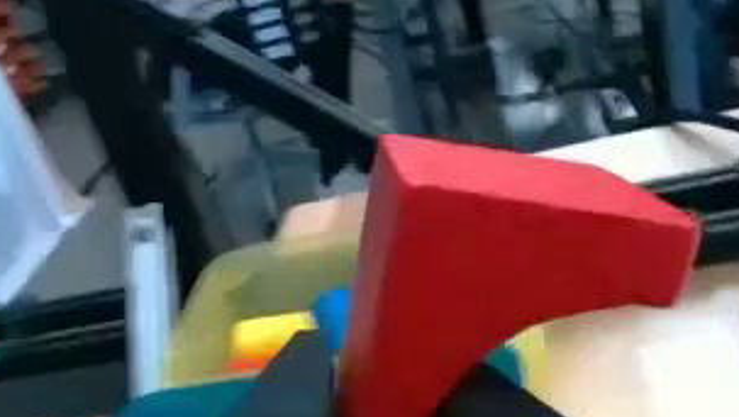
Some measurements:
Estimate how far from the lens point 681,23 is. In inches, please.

Approximately 68 inches.

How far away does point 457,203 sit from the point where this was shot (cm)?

About 8 centimeters.

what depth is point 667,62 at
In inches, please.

About 72 inches.

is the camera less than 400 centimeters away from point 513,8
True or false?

true

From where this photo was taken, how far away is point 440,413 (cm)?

Depth: 8 centimeters.

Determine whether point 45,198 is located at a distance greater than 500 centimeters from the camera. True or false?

false

